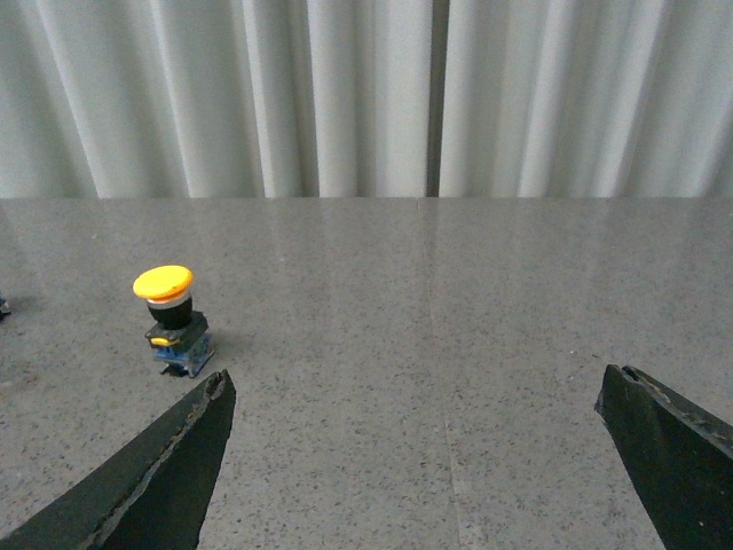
**Question:** Must the jaws be moved left so they line up with the yellow cap at <164, 283>?
**Answer:** Yes.

**Question:** What's the remaining forward stroke to the yellow cap at <164, 283>? I need it in centimetres. Reply in plain English.
**Answer:** The yellow cap at <164, 283>: 18.9 centimetres.

